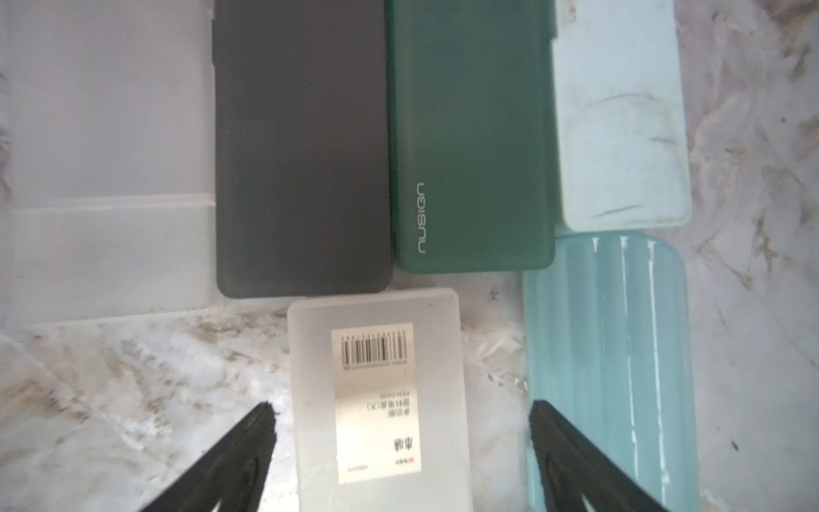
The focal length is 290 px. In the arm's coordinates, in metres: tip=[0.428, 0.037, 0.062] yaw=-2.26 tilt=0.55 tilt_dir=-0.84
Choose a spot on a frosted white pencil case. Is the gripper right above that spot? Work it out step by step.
Frosted white pencil case: pixel (376, 399)
Spot straight below the gripper: (400, 391)
Error right in the image ≈ -0.009 m
Error up in the image ≈ -0.003 m
Image right, in the arm's axes = (cos(yaw), sin(yaw)) = (cos(-2.26), sin(-2.26)) = (-0.636, -0.772)
Image up, in the arm's axes = (-sin(yaw), cos(yaw)) = (0.772, -0.636)
Move = error right * image right + error up * image up = -0.009 * (-0.636, -0.772) + (-0.003) * (0.772, -0.636) = (0.003, 0.009) m
Goal = tip + move = (0.428, 0.037) + (0.003, 0.009) = (0.431, 0.046) m
Length of the move = sqrt(0.003^2 + 0.009^2) = 0.009 m
Lined up (within 0.02 m)? 0.009 < 0.02, so yes
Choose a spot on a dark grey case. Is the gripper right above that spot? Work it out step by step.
Dark grey case: pixel (301, 155)
Spot straight below the gripper: (400, 391)
Error right in the image ≈ -0.040 m
Error up in the image ≈ 0.088 m
Image right, in the arm's axes = (cos(yaw), sin(yaw)) = (cos(-2.26), sin(-2.26)) = (-0.636, -0.772)
Image up, in the arm's axes = (-sin(yaw), cos(yaw)) = (0.772, -0.636)
Move = error right * image right + error up * image up = -0.040 * (-0.636, -0.772) + 0.088 * (0.772, -0.636) = (0.093, -0.025) m
Goal = tip + move = (0.428, 0.037) + (0.093, -0.025) = (0.521, 0.012) m
Length of the move = sqrt(0.093^2 + (-0.025)^2) = 0.096 m
Lined up (within 0.02 m)? 0.096 >= 0.02, so no
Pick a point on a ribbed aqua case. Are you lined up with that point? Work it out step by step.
Ribbed aqua case: pixel (607, 354)
Spot straight below the gripper: (400, 391)
Error right in the image ≈ 0.096 m
Error up in the image ≈ 0.011 m
Image right, in the arm's axes = (cos(yaw), sin(yaw)) = (cos(-2.26), sin(-2.26)) = (-0.636, -0.772)
Image up, in the arm's axes = (-sin(yaw), cos(yaw)) = (0.772, -0.636)
Move = error right * image right + error up * image up = 0.096 * (-0.636, -0.772) + 0.011 * (0.772, -0.636) = (-0.053, -0.081) m
Goal = tip + move = (0.428, 0.037) + (-0.053, -0.081) = (0.375, -0.044) m
Length of the move = sqrt((-0.053)^2 + (-0.081)^2) = 0.097 m
Lined up (within 0.02 m)? 0.097 >= 0.02, so no
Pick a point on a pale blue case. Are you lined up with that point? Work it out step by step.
Pale blue case: pixel (621, 111)
Spot straight below the gripper: (400, 391)
Error right in the image ≈ 0.098 m
Error up in the image ≈ 0.113 m
Image right, in the arm's axes = (cos(yaw), sin(yaw)) = (cos(-2.26), sin(-2.26)) = (-0.636, -0.772)
Image up, in the arm's axes = (-sin(yaw), cos(yaw)) = (0.772, -0.636)
Move = error right * image right + error up * image up = 0.098 * (-0.636, -0.772) + 0.113 * (0.772, -0.636) = (0.025, -0.148) m
Goal = tip + move = (0.428, 0.037) + (0.025, -0.148) = (0.453, -0.111) m
Length of the move = sqrt(0.025^2 + (-0.148)^2) = 0.150 m
Lined up (within 0.02 m)? 0.150 >= 0.02, so no
